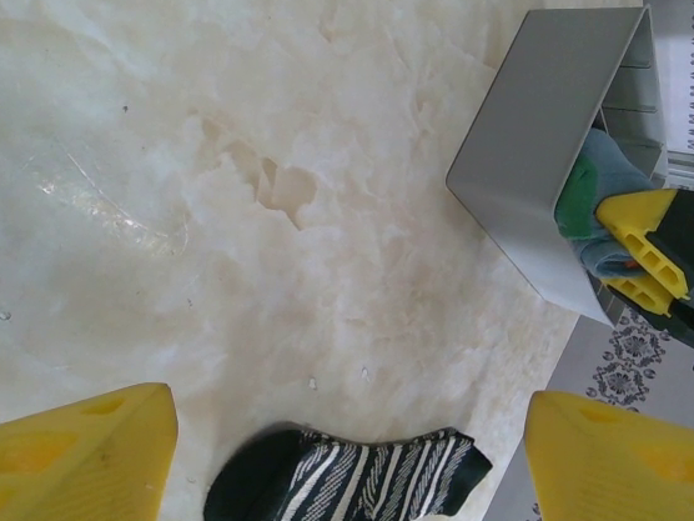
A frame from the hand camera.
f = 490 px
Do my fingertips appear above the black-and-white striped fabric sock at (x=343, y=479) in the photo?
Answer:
Yes.
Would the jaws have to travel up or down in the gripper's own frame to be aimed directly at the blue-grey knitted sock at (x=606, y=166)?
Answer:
Down.
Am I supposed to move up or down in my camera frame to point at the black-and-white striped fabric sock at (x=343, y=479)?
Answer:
Down.
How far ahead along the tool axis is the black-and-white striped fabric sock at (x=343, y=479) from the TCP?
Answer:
Around 16.4 cm.
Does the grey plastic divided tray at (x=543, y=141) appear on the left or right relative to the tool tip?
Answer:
Right.
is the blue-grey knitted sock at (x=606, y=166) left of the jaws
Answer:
No.
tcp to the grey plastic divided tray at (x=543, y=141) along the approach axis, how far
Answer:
Around 24.2 cm.
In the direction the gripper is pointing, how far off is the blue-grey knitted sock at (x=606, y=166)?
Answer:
Around 21.8 cm.
